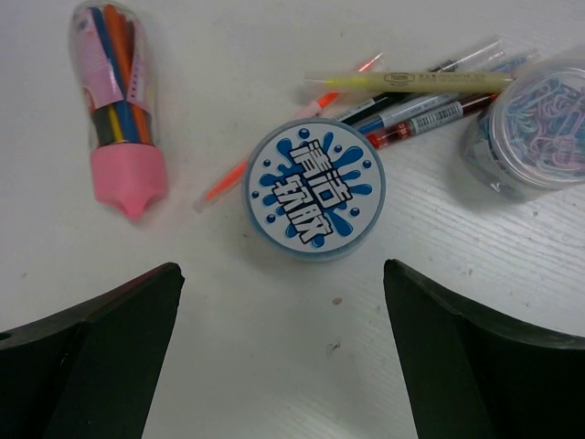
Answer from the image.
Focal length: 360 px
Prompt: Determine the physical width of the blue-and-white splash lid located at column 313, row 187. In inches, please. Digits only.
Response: 2.5

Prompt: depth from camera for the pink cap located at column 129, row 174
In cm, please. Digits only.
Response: 20.9

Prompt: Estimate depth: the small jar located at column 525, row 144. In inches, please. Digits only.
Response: 6.7

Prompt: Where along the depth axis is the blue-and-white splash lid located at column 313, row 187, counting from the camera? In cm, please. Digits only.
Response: 15.8

